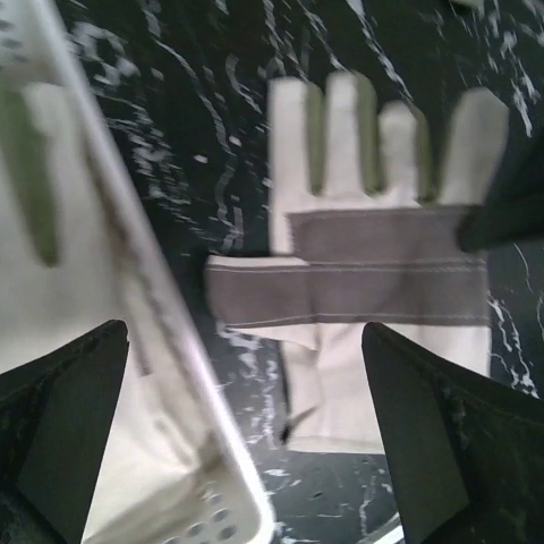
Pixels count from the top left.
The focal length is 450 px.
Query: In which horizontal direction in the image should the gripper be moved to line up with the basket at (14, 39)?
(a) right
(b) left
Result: b
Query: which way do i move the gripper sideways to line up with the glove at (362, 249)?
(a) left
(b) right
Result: b
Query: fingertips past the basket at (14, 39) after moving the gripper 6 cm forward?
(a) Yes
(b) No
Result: b
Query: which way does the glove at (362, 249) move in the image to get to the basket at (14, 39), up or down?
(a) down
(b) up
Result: b
